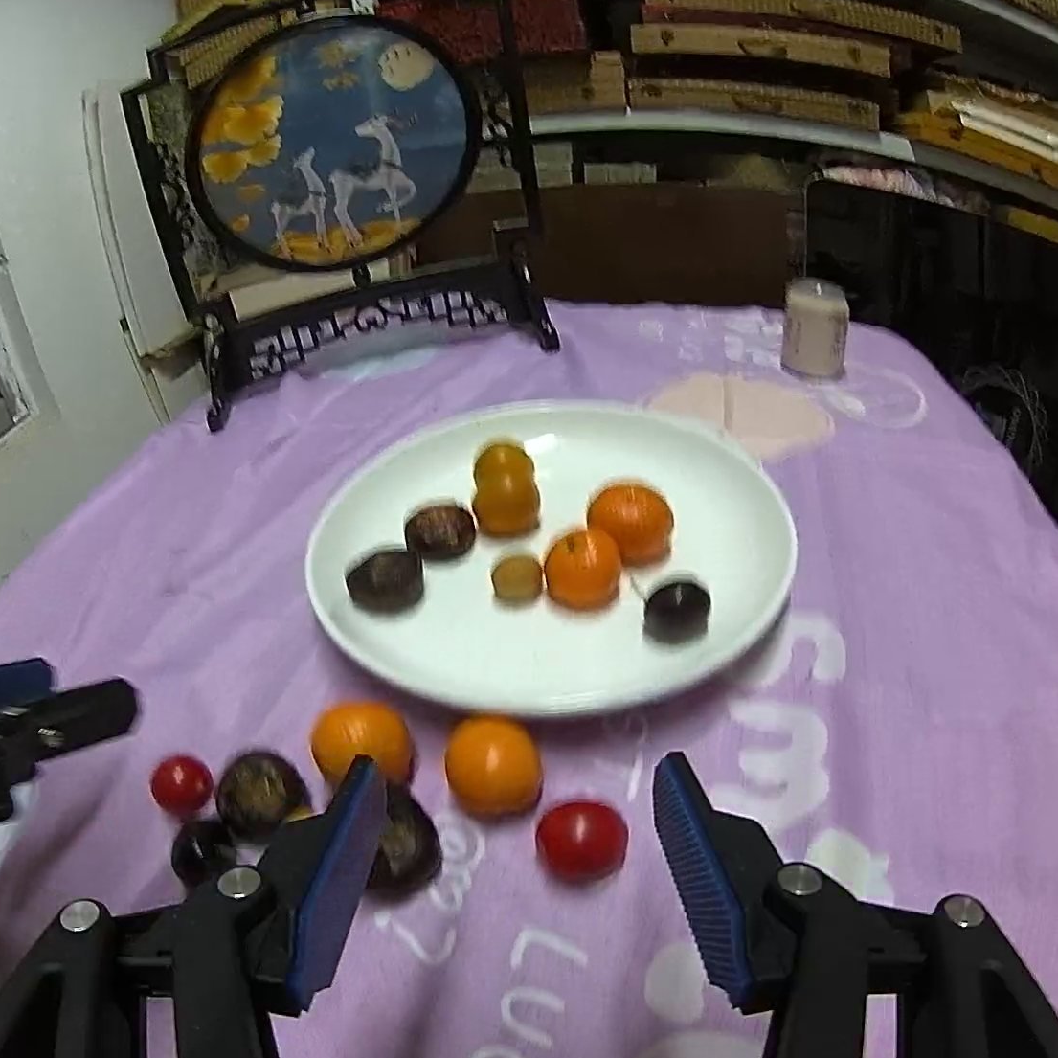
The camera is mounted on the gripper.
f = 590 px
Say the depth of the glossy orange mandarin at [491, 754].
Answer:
20.8 cm.
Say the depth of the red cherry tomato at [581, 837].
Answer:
18.5 cm.
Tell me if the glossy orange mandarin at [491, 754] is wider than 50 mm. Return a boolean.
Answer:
False
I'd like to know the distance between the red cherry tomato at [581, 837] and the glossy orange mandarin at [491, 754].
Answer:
4.5 cm.
